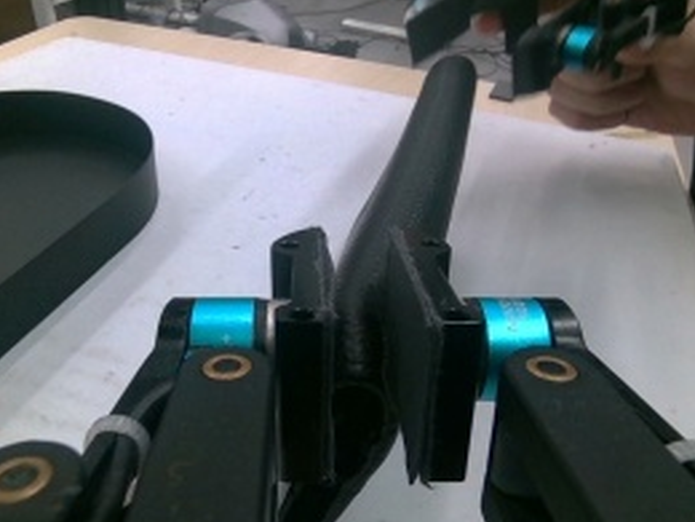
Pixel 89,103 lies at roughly 33.2 centimetres from the camera.
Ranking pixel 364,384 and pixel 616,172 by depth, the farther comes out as pixel 616,172.
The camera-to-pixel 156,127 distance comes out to 37.6 centimetres.
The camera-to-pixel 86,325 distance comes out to 23.1 centimetres.
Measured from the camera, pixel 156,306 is 24.4 centimetres away.
